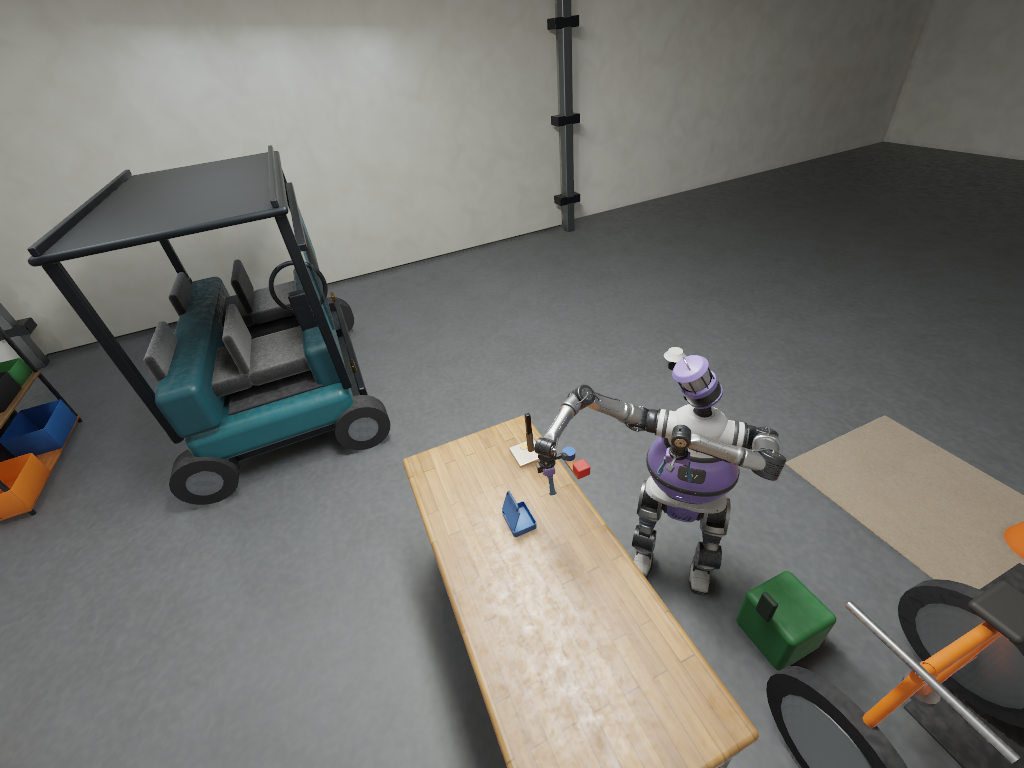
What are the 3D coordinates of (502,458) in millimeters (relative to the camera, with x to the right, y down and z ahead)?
(-52, 409, 2554)

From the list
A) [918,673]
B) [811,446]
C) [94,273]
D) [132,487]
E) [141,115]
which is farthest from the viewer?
[94,273]

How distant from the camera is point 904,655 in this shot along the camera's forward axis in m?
1.467

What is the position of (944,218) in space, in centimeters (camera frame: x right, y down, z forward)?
(610.5, -233.6, 656.9)

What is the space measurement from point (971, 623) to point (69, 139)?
8.060 meters

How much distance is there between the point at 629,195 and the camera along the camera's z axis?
8234 millimetres

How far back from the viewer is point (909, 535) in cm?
286.0

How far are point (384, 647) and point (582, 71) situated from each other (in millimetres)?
7566

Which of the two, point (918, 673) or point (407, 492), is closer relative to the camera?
point (918, 673)

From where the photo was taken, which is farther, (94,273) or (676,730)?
(94,273)

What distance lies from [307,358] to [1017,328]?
6.417 m

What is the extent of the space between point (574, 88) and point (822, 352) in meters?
5.180

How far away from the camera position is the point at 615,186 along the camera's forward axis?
802.7cm

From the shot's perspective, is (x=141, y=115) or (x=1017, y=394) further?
(x=141, y=115)

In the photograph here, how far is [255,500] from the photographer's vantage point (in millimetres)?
3617

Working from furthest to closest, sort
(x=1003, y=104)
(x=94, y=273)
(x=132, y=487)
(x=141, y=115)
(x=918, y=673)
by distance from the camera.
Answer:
(x=1003, y=104)
(x=94, y=273)
(x=141, y=115)
(x=132, y=487)
(x=918, y=673)

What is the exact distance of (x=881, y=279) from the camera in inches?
212.11

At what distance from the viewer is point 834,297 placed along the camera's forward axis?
5.173 metres

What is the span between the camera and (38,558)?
3.374m

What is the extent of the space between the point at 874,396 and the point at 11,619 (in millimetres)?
6467

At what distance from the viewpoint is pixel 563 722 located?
1.566 metres

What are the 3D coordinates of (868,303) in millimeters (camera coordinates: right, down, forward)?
(3837, -866, 5009)

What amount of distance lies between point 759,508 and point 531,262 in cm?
465.1
